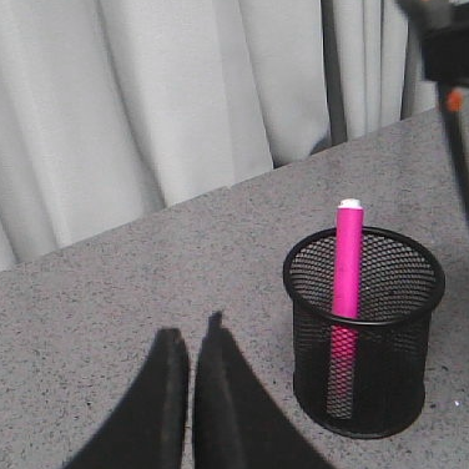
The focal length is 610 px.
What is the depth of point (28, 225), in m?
0.573
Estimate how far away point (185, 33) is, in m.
0.535
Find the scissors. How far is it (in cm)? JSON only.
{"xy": [442, 61], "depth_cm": 25.9}
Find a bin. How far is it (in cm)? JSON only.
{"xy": [364, 329], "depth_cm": 31.7}
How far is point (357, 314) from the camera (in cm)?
35.2
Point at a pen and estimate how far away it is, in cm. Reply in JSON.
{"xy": [344, 297], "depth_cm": 34.6}
